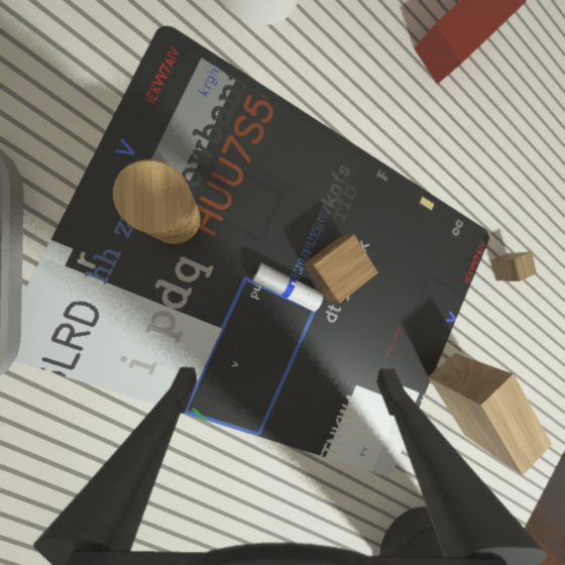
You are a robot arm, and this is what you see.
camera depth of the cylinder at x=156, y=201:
16 cm.
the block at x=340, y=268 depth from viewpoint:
23 cm.
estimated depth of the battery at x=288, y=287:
23 cm.
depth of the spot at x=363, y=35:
25 cm.
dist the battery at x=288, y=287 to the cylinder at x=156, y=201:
12 cm.
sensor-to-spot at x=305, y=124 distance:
24 cm.
